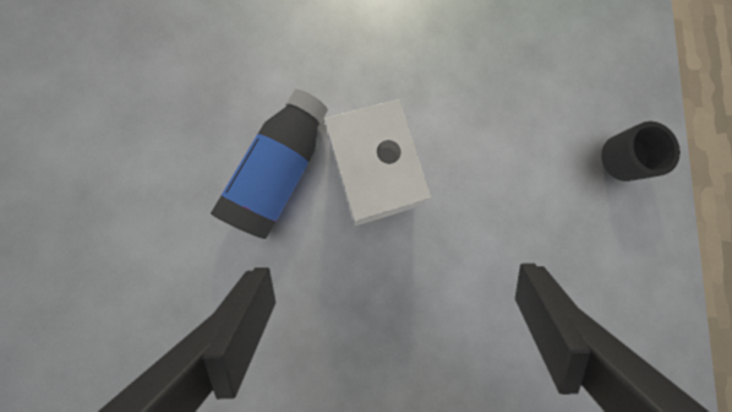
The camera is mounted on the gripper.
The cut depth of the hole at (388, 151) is 0.8 inches.
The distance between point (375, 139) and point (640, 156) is 10.0 inches.
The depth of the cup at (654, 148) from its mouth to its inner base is 1.1 inches.
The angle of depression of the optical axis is 84°.
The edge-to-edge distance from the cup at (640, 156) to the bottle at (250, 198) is 9.7 inches.
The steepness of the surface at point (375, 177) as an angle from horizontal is 0°.
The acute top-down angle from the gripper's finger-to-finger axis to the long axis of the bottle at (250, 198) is 63°.
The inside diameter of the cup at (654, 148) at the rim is 1.5 inches.
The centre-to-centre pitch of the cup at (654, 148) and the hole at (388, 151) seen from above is 8.9 inches.
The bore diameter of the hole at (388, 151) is 0.6 inches.
